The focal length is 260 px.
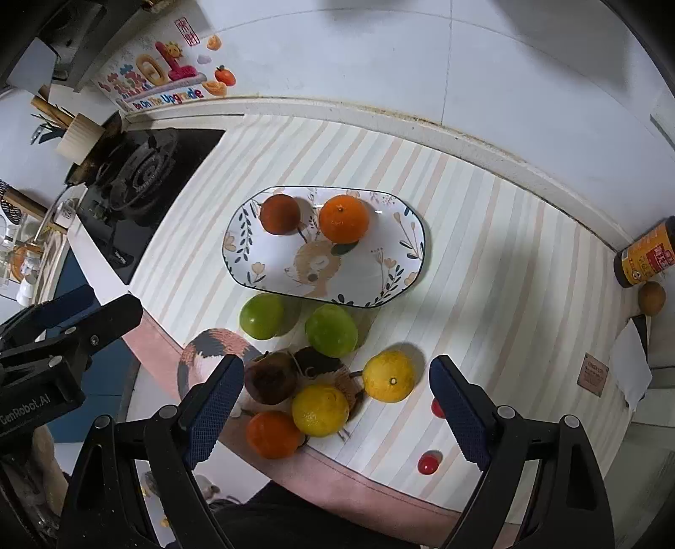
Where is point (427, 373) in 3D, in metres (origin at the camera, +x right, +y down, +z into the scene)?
(0.109, 0.103, 0.285)

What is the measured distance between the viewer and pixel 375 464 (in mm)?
265

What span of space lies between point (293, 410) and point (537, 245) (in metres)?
0.391

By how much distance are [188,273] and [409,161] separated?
40.0 centimetres

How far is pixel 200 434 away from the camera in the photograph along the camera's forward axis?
68mm

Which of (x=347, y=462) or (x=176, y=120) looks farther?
(x=176, y=120)

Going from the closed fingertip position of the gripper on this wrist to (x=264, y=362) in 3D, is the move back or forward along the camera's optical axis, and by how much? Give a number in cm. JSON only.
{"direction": "forward", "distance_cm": 14.3}

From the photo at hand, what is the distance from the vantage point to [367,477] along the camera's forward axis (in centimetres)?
26.2

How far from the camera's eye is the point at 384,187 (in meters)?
0.360

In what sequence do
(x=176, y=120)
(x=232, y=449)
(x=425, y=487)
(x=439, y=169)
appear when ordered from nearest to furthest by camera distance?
(x=425, y=487)
(x=232, y=449)
(x=439, y=169)
(x=176, y=120)

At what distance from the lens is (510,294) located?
0.287m

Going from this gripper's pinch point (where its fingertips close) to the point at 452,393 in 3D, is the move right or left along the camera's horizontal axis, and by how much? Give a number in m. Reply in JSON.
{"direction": "right", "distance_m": 0.043}

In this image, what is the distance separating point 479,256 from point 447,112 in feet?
0.703

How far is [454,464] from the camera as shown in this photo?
0.246m

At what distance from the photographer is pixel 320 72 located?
1.032 feet

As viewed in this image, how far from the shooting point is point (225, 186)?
42.2 centimetres

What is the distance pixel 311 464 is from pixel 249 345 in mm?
181

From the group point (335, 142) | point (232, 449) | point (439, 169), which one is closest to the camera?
point (232, 449)

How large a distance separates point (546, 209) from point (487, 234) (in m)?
0.136

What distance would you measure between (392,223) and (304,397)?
0.777 ft

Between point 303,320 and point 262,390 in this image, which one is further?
point 303,320

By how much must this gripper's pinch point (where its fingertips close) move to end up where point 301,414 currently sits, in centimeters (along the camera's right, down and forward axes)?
(-3.6, 9.5, 11.7)

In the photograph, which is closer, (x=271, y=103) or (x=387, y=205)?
(x=387, y=205)

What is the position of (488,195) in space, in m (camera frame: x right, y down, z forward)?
(0.229, -0.138, 0.326)

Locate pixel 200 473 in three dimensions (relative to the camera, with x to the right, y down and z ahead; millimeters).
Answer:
(-742, 1017, 1018)

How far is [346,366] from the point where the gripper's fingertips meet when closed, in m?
0.186

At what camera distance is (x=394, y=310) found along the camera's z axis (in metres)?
0.312
